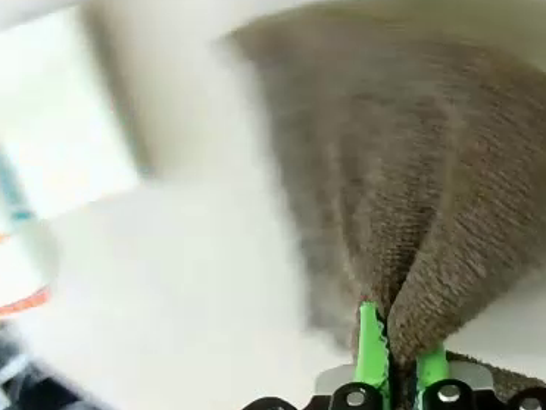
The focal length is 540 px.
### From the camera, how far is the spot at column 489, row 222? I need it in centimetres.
~12.1 cm

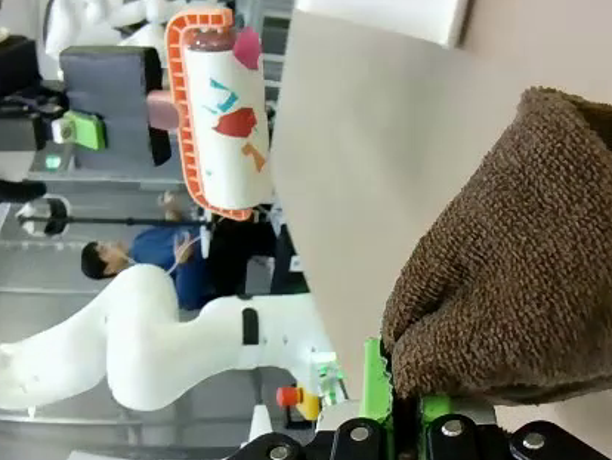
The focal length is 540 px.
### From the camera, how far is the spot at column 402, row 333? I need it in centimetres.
~12.0 cm

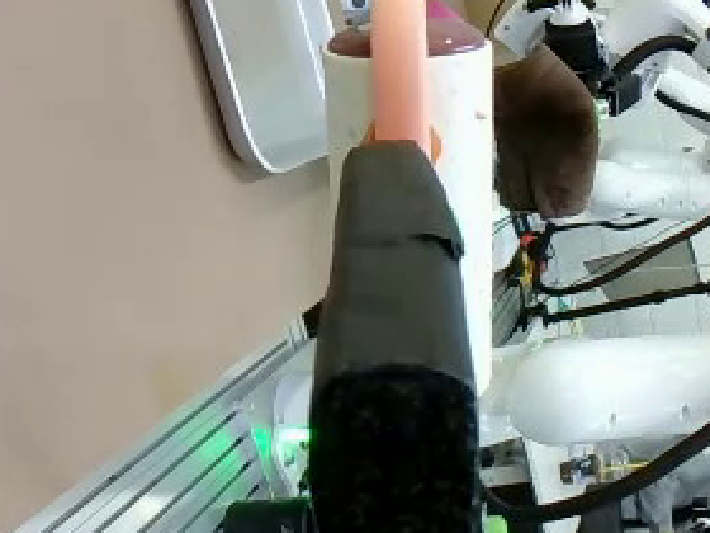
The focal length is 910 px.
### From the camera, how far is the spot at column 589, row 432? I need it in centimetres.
~92.2 cm

